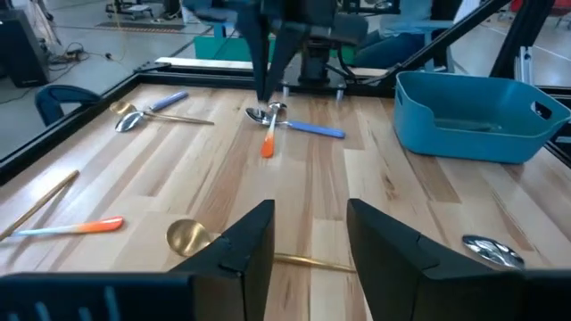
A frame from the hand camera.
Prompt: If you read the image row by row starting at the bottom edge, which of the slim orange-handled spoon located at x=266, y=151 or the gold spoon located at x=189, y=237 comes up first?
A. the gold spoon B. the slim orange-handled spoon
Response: A

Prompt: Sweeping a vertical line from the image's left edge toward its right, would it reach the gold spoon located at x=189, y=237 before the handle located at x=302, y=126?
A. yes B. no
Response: A

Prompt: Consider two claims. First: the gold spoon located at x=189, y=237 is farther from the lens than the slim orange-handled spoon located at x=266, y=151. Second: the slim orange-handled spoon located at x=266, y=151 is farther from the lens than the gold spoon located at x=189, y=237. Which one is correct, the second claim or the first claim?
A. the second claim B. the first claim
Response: A

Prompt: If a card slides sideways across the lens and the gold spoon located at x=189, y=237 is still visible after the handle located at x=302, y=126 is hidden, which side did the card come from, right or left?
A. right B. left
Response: A

